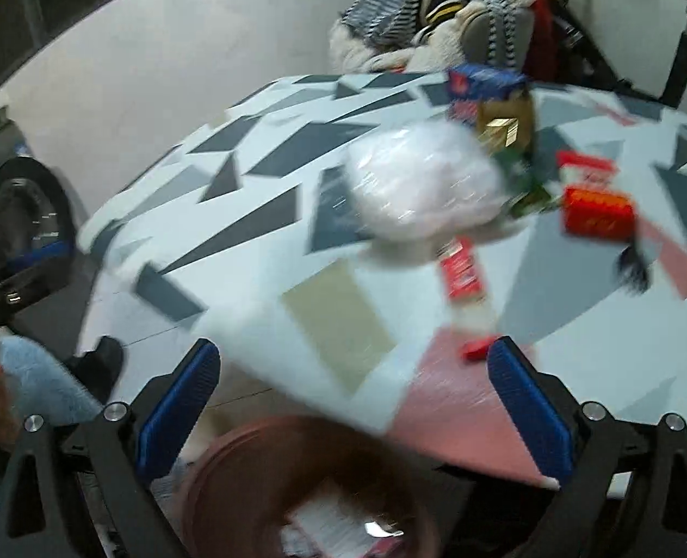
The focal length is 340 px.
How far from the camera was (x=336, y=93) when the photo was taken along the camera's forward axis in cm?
52.9

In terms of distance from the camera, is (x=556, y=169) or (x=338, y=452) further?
(x=338, y=452)

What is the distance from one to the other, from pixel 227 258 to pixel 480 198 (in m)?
0.202

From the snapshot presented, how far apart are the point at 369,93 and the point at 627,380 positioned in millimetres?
532

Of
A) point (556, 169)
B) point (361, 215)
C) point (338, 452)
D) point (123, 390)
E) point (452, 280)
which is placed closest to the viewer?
point (452, 280)

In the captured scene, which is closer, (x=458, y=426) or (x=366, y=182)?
(x=458, y=426)

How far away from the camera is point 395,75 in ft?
1.833

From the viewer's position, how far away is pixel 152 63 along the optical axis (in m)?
0.859

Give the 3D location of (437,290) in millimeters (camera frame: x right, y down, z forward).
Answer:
(57, 8, 200)

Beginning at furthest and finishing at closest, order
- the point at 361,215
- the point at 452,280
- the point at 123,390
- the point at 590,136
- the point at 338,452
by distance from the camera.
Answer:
the point at 123,390
the point at 338,452
the point at 590,136
the point at 361,215
the point at 452,280

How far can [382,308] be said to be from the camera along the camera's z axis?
20.2 cm

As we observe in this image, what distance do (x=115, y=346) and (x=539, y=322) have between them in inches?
43.48

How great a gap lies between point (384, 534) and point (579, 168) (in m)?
0.511

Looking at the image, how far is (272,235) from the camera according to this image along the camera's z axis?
277mm

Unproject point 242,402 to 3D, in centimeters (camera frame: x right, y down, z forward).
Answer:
(-23.6, 29.3, 72.5)

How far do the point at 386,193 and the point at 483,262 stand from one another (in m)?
0.078

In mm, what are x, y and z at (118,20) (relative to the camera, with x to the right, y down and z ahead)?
(-807, -867, 695)

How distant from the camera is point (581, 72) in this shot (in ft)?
2.462

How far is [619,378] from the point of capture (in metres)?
0.127

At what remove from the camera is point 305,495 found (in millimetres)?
441

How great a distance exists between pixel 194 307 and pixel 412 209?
0.581ft

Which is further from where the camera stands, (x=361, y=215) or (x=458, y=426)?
(x=361, y=215)

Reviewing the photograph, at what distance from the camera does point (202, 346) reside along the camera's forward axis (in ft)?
0.330
